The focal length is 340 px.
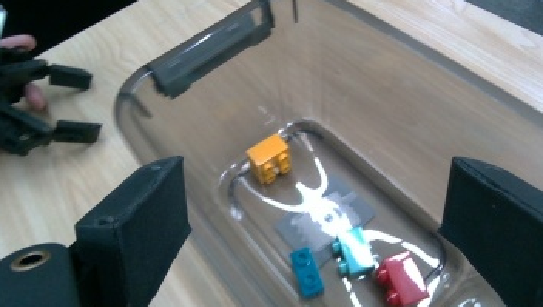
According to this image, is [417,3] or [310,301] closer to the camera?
[310,301]

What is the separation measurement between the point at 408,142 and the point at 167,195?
20.6 centimetres

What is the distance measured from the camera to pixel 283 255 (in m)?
0.266

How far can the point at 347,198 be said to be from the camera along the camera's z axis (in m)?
0.282

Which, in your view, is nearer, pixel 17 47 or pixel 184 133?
pixel 184 133

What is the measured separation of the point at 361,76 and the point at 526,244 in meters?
0.191

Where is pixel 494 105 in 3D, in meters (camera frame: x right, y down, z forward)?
(0.117, -0.025, 0.169)

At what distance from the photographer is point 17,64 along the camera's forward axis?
13.67 inches

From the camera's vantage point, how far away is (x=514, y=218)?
6.9 centimetres

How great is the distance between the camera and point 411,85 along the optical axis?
209mm

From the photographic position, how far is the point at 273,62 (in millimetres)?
273

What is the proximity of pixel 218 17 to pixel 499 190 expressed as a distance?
426 mm

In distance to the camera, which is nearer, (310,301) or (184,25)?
(310,301)

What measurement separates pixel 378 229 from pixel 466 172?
0.635 ft

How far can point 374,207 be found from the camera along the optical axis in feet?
0.900

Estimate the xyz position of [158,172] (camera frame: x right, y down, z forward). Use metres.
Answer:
(-0.028, 0.005, 0.084)

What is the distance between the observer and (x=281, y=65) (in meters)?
0.278
